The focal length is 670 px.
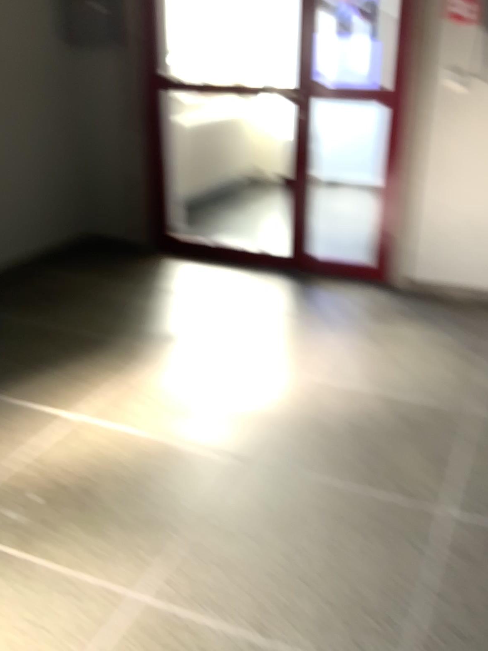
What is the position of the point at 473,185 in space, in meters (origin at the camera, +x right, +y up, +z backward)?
(1.24, 0.75, -3.59)

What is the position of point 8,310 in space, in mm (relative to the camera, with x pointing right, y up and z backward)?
(-1251, 78, -3617)

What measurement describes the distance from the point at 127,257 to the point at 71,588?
2.97 m

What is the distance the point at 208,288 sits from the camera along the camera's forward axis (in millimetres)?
3992

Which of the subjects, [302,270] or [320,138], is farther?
[302,270]

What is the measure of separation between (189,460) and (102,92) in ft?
9.73

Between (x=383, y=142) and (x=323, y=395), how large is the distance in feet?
5.51

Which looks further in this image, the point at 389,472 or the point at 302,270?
the point at 302,270

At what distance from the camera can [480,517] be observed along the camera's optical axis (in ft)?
6.75

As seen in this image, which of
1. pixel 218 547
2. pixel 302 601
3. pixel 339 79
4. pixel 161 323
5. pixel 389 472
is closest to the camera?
pixel 302 601

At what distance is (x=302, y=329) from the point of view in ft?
11.3

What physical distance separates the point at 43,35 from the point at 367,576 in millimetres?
3650

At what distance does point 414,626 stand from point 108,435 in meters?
1.30

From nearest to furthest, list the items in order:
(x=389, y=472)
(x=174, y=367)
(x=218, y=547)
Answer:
1. (x=218, y=547)
2. (x=389, y=472)
3. (x=174, y=367)

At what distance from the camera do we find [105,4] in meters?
4.14

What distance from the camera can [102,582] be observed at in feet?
5.94

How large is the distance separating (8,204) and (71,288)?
626 millimetres

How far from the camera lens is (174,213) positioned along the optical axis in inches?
187

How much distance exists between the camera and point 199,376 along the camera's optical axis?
9.66 ft

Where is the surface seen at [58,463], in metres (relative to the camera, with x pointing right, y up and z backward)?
(-0.64, -0.48, -2.33)

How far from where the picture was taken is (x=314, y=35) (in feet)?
12.3

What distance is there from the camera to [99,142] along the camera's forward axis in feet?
14.9
